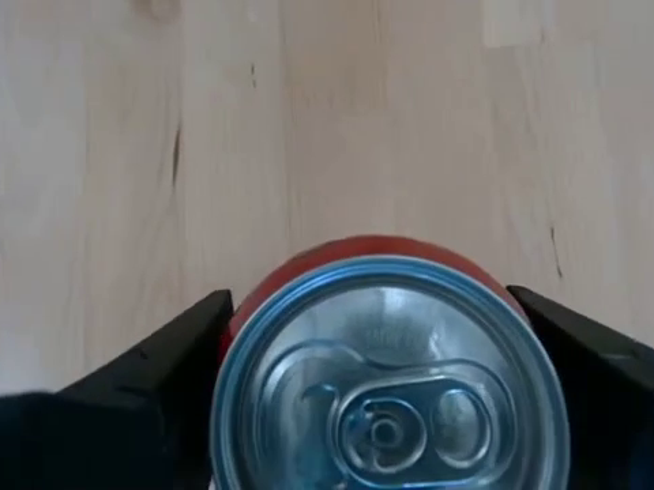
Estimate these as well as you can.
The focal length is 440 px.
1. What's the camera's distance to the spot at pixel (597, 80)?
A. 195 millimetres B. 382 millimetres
A
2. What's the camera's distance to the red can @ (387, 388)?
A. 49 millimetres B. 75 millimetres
B
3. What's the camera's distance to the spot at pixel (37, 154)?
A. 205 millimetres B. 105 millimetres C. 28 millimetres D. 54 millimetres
A
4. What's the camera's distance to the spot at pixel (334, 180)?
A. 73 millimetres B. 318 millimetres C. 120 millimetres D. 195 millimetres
D
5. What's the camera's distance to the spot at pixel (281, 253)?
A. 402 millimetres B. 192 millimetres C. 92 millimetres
B
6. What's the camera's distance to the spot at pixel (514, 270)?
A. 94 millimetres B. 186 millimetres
B
